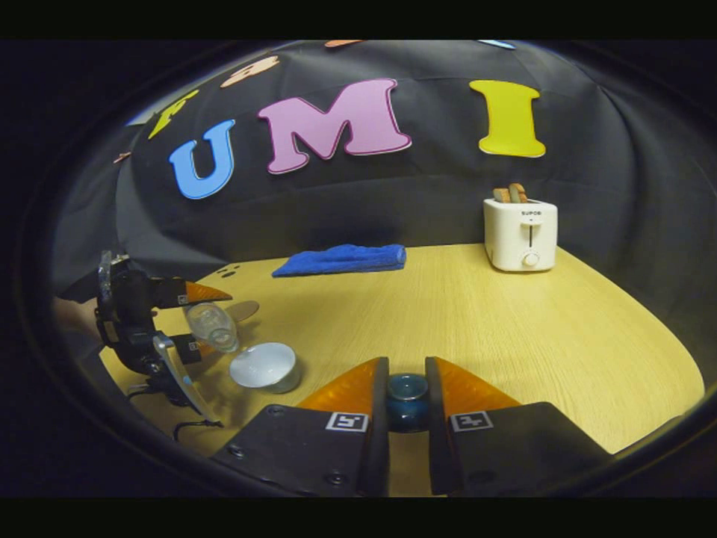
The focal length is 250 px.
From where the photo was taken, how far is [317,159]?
1.924ft

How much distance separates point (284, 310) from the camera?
1.587ft

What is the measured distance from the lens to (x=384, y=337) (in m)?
0.341

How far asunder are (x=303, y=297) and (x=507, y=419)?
502 mm

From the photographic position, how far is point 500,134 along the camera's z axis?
43.4cm

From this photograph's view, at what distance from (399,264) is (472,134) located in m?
0.427

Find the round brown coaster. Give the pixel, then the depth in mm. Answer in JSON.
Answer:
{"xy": [246, 309], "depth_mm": 509}

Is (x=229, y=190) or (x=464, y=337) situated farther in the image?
(x=229, y=190)

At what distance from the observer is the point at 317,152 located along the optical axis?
1.879 feet

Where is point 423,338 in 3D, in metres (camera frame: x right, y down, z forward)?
(0.089, 0.113, 0.317)

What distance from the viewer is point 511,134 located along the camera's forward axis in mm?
423

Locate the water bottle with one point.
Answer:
(212, 327)

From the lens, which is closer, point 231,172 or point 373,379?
point 373,379

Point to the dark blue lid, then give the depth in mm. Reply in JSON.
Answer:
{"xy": [407, 396], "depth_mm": 99}

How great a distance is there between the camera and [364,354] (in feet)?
1.025

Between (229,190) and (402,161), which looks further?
(229,190)

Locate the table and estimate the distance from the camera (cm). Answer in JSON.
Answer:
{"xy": [494, 321], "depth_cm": 30.9}

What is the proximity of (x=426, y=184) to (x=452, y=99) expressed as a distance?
27.9 centimetres

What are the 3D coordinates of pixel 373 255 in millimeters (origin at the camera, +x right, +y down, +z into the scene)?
(38, -41, 633)

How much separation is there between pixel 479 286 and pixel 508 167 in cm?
38.1

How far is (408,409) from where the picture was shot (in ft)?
0.307
